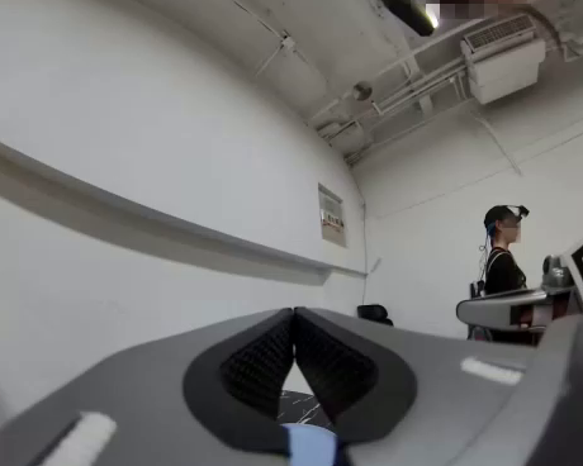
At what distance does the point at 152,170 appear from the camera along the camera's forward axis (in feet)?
2.228

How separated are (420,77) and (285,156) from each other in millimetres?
1810

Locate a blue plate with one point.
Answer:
(313,448)

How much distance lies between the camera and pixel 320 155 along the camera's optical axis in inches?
77.06

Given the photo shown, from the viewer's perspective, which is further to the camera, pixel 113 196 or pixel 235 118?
pixel 235 118

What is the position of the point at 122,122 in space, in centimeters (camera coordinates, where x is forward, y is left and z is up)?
(59.1, 75.8, 48.4)

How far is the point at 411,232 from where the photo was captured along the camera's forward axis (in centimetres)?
187.0

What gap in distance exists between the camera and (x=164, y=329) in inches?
27.27

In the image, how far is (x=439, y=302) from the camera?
1.491 m

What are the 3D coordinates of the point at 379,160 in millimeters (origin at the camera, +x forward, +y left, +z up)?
(2366, -1212, 980)

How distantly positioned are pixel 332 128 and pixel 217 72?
1.399m

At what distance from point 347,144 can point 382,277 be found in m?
1.717

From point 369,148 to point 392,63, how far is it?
1.184 meters

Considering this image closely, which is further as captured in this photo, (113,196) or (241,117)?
(241,117)

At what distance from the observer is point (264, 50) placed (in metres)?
1.243

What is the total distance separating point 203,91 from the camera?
98.3 cm

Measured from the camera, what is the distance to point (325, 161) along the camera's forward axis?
6.534 feet

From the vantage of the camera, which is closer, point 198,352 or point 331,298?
point 198,352
